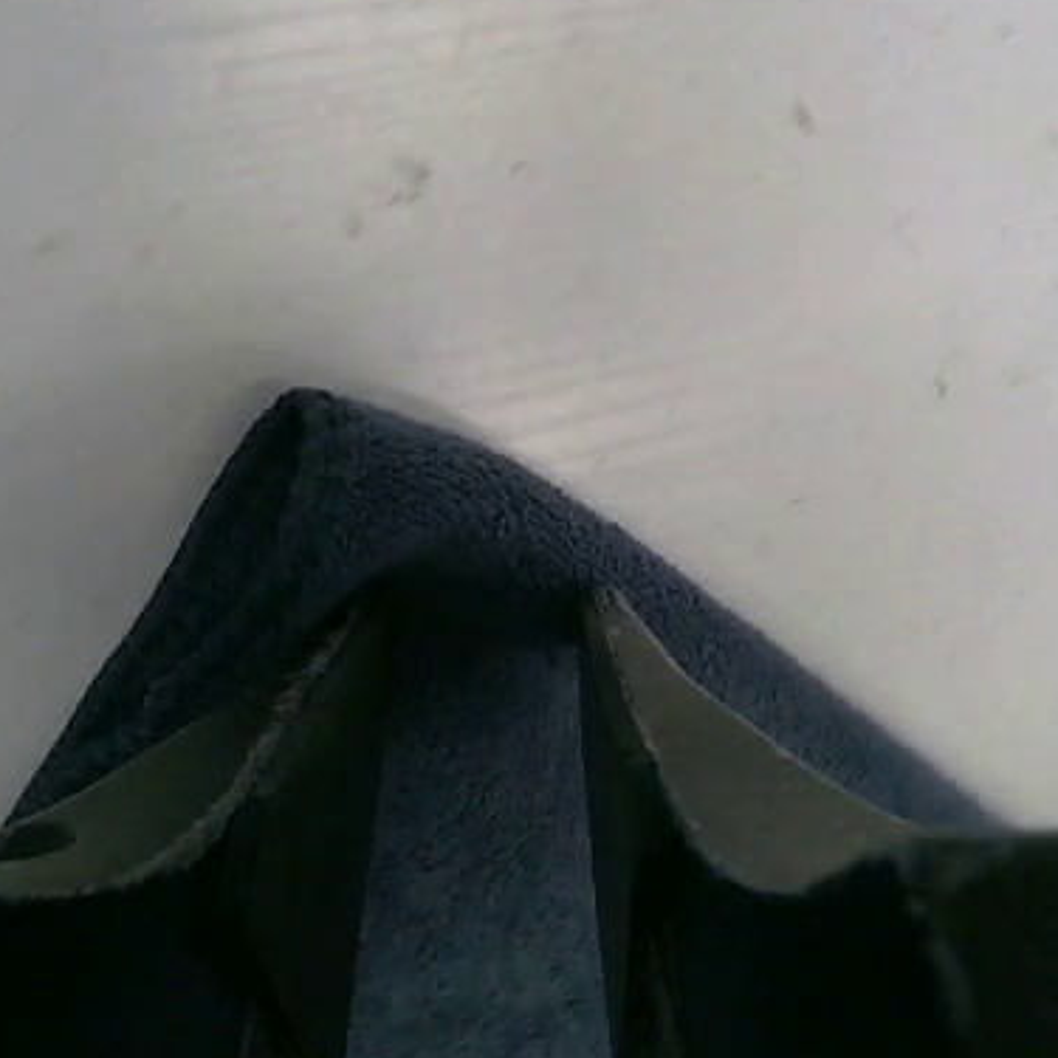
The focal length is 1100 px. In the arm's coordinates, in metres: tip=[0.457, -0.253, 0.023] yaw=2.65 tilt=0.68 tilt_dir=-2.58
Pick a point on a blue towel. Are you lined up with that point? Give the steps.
Blue towel: at (342, 495)
Where the gripper would land, going straight down: (476, 589)
Offset right in the picture: about -0.018 m
Offset up in the picture: about 0.017 m
Picture right, in the arm's axes = (cos(yaw), sin(yaw)) = (cos(2.65), sin(2.65)) = (-0.882, 0.472)
Picture up, in the arm's axes = (-sin(yaw), cos(yaw)) = (-0.472, -0.882)
Move = offset right * picture right + offset up * picture up = -0.018 * (-0.882, 0.472) + 0.017 * (-0.472, -0.882) = (0.008, -0.023) m
Goal = tip + move = (0.457, -0.253) + (0.008, -0.023) = (0.465, -0.276) m
Length of the move = sqrt(0.008^2 + (-0.023)^2) = 0.024 m
Lined up (within 0.02 m)? 0.024 >= 0.02, so no
